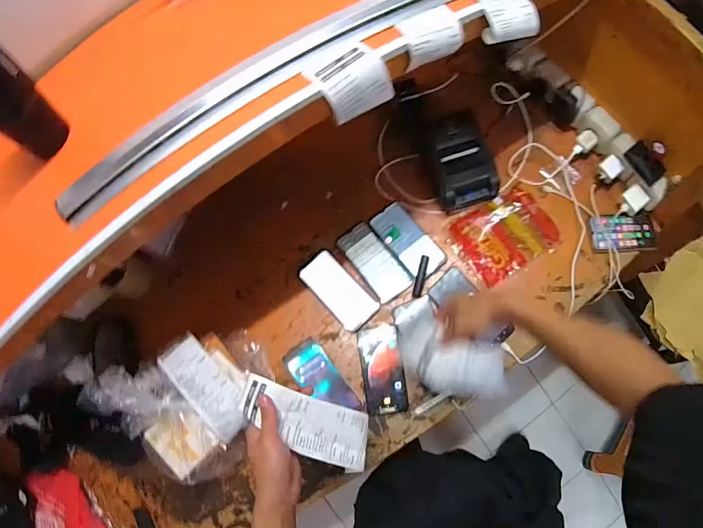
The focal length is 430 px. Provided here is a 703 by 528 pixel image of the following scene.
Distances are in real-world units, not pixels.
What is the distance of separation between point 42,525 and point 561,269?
129.6cm

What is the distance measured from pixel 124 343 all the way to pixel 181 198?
1.689ft

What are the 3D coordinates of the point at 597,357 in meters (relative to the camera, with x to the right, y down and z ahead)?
(0.270, 0.100, 0.406)

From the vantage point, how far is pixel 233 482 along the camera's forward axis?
730 mm

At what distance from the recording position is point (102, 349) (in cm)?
78.2

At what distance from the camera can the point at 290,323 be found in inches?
31.19

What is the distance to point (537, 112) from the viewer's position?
0.857 metres

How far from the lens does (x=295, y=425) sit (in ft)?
1.667

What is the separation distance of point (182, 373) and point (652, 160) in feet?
3.249

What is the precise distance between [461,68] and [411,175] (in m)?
0.300

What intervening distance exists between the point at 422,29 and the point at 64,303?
55.5cm

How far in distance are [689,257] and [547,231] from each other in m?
0.686

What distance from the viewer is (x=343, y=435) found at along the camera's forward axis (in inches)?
20.84

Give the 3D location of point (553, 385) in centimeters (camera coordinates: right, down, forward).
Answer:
(75.1, 44.1, 141.5)

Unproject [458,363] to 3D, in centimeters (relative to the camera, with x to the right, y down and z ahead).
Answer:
(16.1, 14.8, 61.6)

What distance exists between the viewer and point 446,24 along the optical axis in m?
0.458

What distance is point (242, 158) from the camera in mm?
461

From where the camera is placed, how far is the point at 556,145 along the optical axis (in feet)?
2.761
